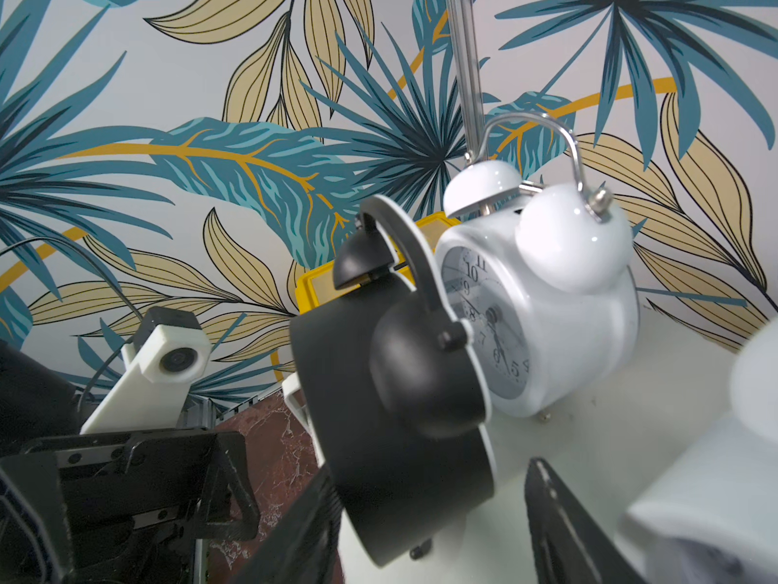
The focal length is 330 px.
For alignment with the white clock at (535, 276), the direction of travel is right.
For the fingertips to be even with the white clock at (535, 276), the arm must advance 3 cm.
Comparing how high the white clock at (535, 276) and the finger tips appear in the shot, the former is higher.
